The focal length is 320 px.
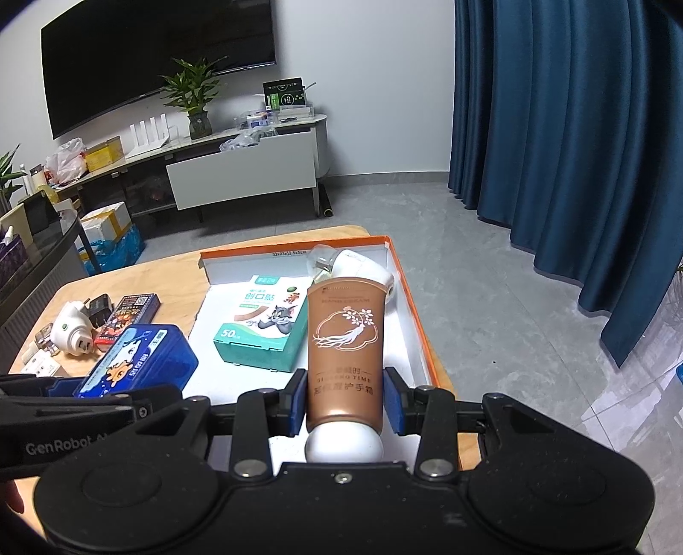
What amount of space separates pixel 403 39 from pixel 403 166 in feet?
2.418

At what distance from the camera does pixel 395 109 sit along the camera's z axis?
144.3 centimetres

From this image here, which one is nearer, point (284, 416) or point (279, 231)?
point (284, 416)

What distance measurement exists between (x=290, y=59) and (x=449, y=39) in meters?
0.825

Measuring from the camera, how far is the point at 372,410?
12.3 cm

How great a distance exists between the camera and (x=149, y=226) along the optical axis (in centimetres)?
146.0

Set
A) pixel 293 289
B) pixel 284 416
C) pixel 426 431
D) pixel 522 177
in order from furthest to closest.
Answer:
pixel 522 177
pixel 293 289
pixel 284 416
pixel 426 431

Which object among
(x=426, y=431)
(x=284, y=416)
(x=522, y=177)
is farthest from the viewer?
(x=522, y=177)

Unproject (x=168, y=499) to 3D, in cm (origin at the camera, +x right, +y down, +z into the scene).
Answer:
(-3.1, 3.5, 4.1)

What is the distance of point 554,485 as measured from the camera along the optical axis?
43 millimetres

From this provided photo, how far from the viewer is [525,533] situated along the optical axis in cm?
3.4

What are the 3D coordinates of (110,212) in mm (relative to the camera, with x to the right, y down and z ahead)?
(-1020, -385, 1079)

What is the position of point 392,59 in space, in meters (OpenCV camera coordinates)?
(0.242, -1.207, 1.250)

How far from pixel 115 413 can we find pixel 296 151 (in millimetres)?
1197

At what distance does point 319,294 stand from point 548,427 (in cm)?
13.4

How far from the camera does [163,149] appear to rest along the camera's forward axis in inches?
46.03

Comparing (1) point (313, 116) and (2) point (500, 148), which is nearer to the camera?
(2) point (500, 148)

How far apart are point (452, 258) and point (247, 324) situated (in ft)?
3.222

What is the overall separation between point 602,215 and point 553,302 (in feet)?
1.122

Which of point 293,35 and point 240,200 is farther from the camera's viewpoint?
point 240,200

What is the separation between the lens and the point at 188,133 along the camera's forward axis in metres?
1.357

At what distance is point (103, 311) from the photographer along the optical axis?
13.08 inches

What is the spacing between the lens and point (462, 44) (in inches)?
41.77
